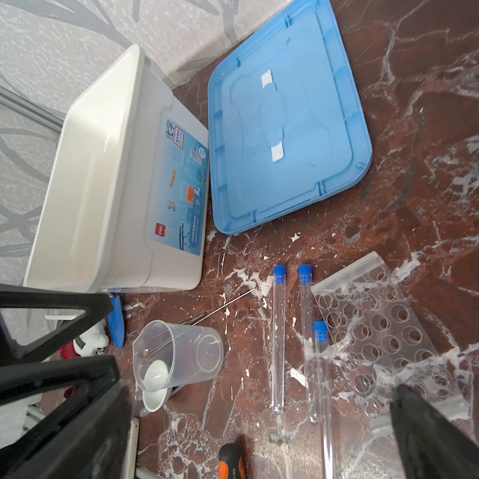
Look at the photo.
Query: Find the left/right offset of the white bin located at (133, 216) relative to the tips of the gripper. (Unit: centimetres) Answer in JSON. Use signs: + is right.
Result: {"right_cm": -14.9}
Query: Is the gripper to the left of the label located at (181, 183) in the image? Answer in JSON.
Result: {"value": false}
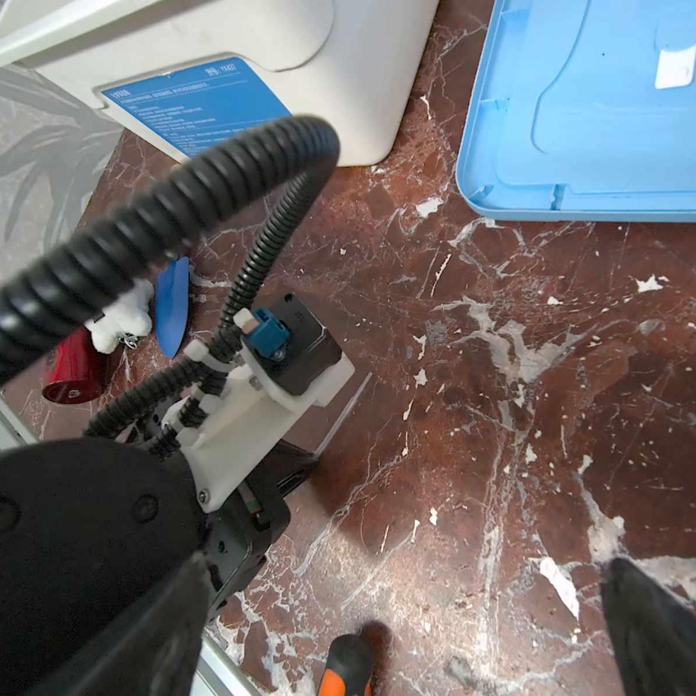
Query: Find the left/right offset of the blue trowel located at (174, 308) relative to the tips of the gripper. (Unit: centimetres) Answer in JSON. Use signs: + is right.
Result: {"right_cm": -22.1}
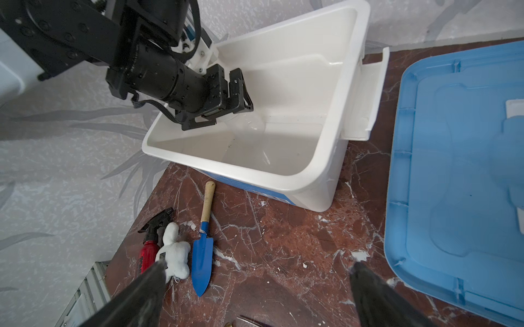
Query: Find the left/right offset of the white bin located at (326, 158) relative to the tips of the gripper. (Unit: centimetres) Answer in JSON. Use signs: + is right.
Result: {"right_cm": 6.0}
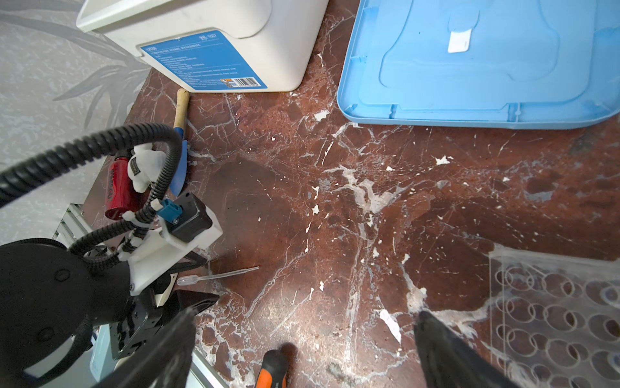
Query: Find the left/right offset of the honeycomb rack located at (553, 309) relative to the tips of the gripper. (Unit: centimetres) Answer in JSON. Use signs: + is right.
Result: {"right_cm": 18.9}
